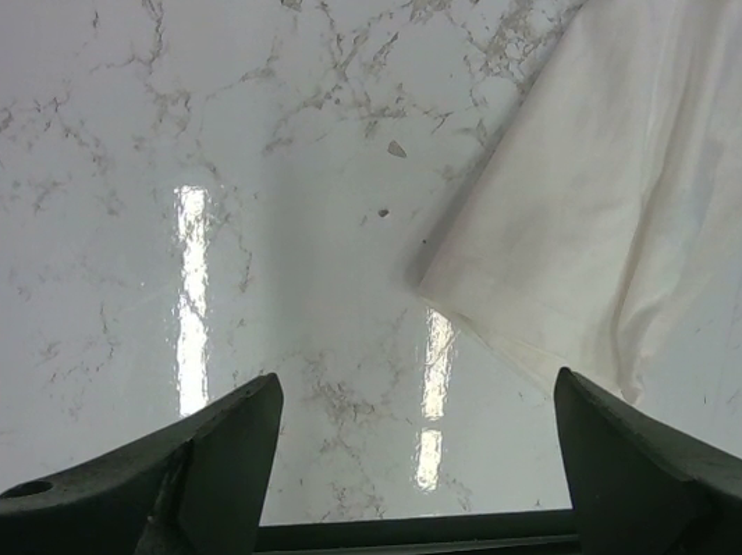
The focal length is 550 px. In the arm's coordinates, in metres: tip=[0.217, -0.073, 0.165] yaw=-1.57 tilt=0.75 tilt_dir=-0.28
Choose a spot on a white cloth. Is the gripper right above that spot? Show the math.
White cloth: at (650, 142)
Spot straight below the gripper: (348, 308)
Gap right in the image ~ 0.181 m
Gap up in the image ~ 0.093 m
Image right, in the arm's axes = (cos(yaw), sin(yaw)) = (cos(-1.57), sin(-1.57)) = (0.001, -1.000)
Image up, in the arm's axes = (-sin(yaw), cos(yaw)) = (1.000, 0.001)
Move = gap right * image right + gap up * image up = 0.181 * (0.001, -1.000) + 0.093 * (1.000, 0.001) = (0.093, -0.181) m
New position = tip + move = (0.217, -0.073) + (0.093, -0.181) = (0.310, -0.254) m
Length of the move = sqrt(0.093**2 + (-0.181)**2) = 0.203 m
Lined up (within 0.02 m)? 0.203 >= 0.02, so no
